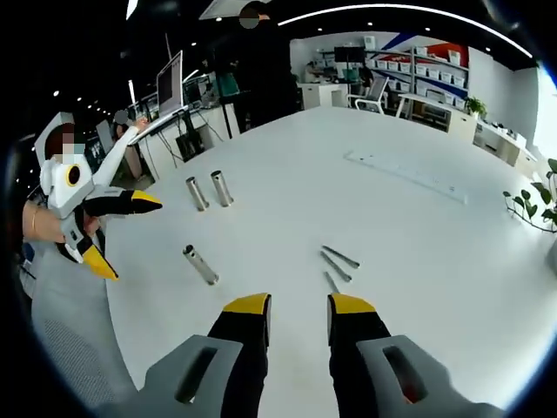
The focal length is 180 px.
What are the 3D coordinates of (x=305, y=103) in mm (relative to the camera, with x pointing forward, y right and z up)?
(3122, 295, 2146)

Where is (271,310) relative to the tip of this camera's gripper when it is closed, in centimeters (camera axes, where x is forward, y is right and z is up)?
(5.0, -2.3, -4.0)

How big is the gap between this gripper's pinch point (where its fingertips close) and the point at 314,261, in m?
0.094

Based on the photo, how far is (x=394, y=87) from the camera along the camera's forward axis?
351.4 centimetres

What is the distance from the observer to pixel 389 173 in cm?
33.9

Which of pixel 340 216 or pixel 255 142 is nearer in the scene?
pixel 340 216

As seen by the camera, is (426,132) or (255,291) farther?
(426,132)

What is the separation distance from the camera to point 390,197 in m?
0.285

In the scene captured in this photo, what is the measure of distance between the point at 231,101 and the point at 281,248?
6.670 ft

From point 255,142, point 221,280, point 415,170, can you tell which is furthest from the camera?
point 255,142

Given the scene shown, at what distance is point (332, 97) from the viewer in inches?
122.61

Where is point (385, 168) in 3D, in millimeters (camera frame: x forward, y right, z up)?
(355, 207, 98)

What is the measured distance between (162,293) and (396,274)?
1.001ft

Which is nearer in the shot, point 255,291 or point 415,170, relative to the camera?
point 255,291

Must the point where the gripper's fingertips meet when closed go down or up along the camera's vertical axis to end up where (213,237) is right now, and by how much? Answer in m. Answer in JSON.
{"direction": "up", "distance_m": 0.026}

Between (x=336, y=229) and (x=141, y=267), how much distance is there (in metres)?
0.324

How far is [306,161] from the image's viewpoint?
408mm

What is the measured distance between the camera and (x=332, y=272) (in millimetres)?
201

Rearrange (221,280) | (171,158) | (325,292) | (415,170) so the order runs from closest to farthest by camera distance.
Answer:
(325,292) < (221,280) < (415,170) < (171,158)

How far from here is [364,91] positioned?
132.18 inches

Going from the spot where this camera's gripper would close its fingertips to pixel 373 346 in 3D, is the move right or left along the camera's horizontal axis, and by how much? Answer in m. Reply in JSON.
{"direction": "right", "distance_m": 0.027}

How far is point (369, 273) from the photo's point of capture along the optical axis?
0.192m

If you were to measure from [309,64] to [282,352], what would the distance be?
606.9cm

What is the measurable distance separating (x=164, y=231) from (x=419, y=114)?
4640mm

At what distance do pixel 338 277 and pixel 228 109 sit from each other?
7.129ft

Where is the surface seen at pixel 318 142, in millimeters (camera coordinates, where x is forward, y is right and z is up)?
(493, 80, 202)

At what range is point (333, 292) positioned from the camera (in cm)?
18.2
